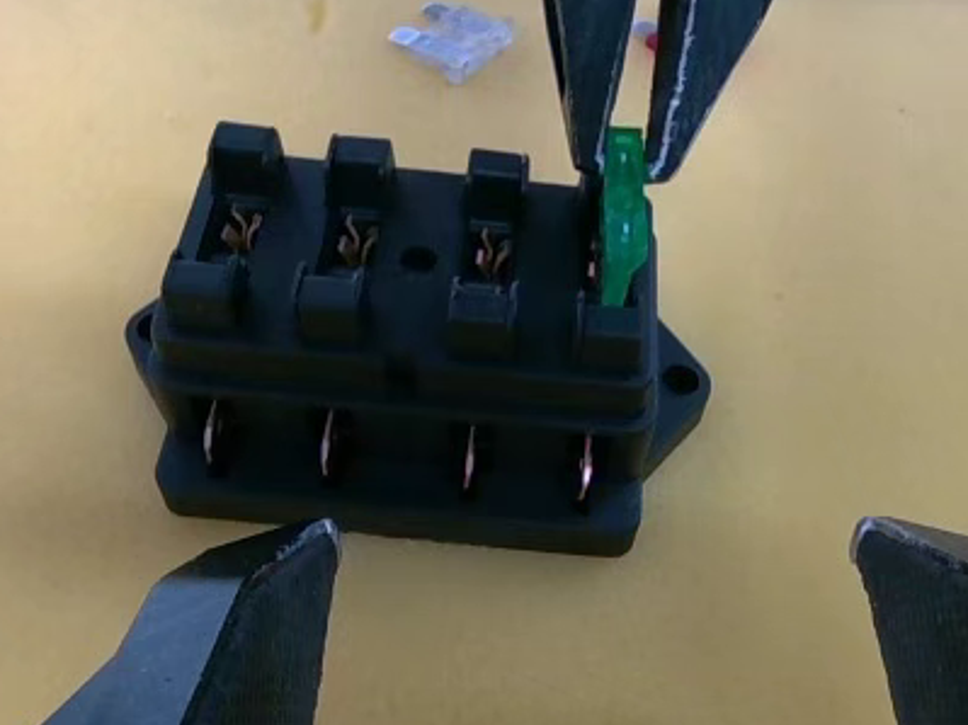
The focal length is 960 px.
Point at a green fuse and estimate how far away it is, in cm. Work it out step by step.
Pixel: (622, 214)
Endpoints: (623, 127), (623, 304)
Span in the image = 304 − 127 = 177 px
True span ≈ 2.2 cm
Depth = focal length × true span ÷ span in the image = 960 × 2.2 ÷ 177 = 11.9 cm
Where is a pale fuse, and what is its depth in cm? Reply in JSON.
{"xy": [457, 42], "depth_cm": 19.6}
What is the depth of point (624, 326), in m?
0.120
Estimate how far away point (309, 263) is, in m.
0.129
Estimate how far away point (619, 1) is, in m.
0.107
